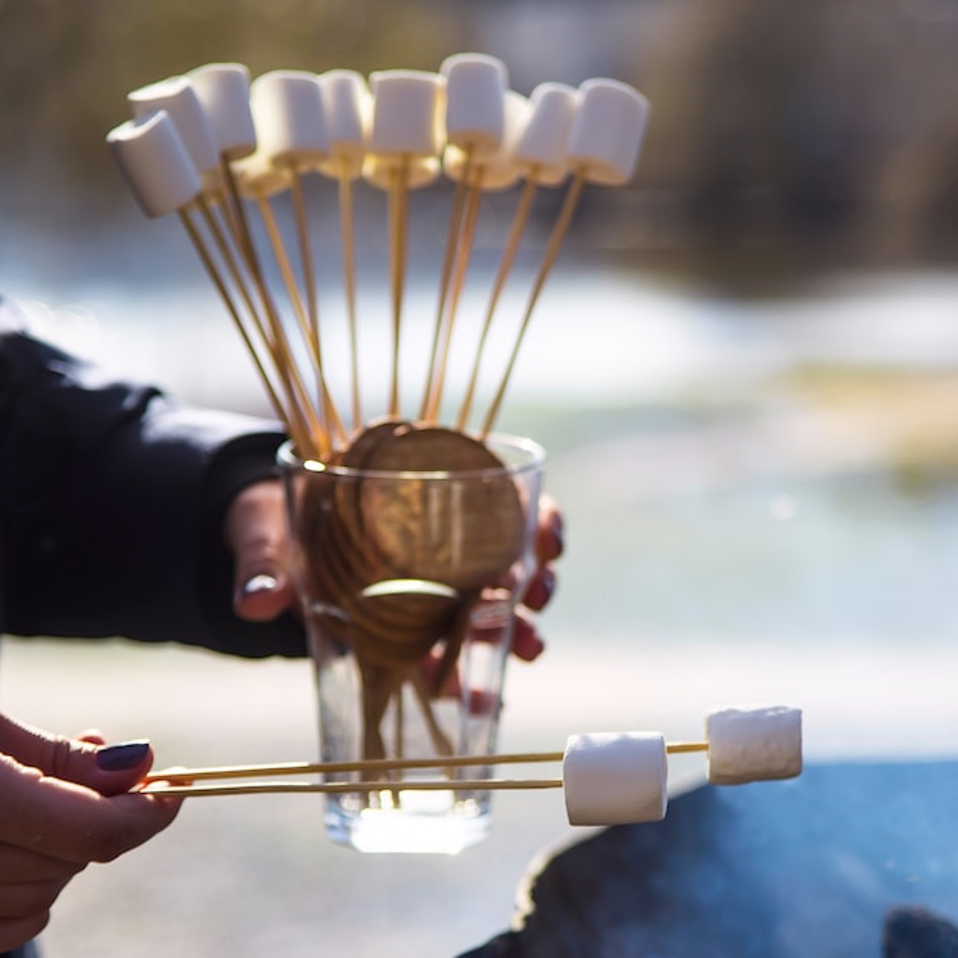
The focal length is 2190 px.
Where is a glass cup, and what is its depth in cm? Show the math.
Pixel: (410, 620)
Edges: (401, 850), (420, 430)
Apparent size = √((420 - 401)² + (850 - 430)²) = 420 px
Real size ≈ 14.0 cm
Distance = focal length · real size / apparent size = 2190 · 14.0 / 420 = 73.0 cm
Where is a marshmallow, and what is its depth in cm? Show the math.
Pixel: (345, 121)
Edges: (345, 71), (345, 175)
Apparent size = 175 - 71 = 104 px
Real size ≈ 3.7 cm
Distance = focal length · real size / apparent size = 2190 · 3.7 / 104 = 77.9 cm
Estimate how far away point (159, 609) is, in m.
0.896
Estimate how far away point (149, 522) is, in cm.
89.2
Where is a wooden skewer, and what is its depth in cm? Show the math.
Pixel: (381, 765)
Edges: (143, 779), (707, 747)
Apparent size = √((707 - 143)² + (779 - 747)²) = 565 px
Real size ≈ 16.4 cm
Distance = focal length · real size / apparent size = 2190 · 16.4 / 565 = 63.6 cm
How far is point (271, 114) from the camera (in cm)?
75.5
